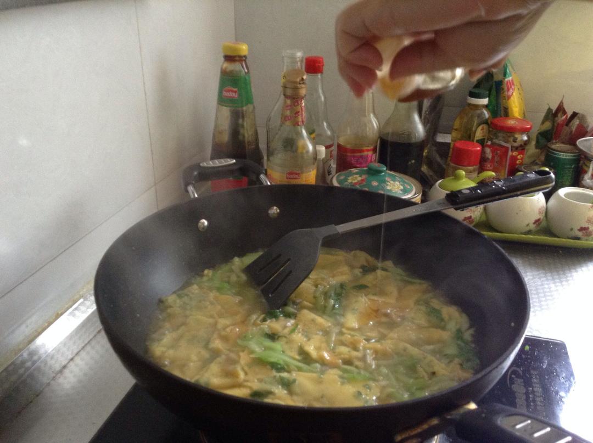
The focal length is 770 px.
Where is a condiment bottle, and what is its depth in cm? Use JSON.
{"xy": [235, 113], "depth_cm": 119.3}
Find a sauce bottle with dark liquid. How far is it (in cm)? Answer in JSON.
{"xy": [402, 140], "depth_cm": 126.4}
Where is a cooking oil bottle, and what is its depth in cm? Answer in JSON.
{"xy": [292, 137], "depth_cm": 116.0}
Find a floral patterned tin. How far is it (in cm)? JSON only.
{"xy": [380, 182], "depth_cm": 117.5}
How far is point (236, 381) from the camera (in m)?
0.896
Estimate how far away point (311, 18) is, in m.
1.320
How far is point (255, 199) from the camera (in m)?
1.135
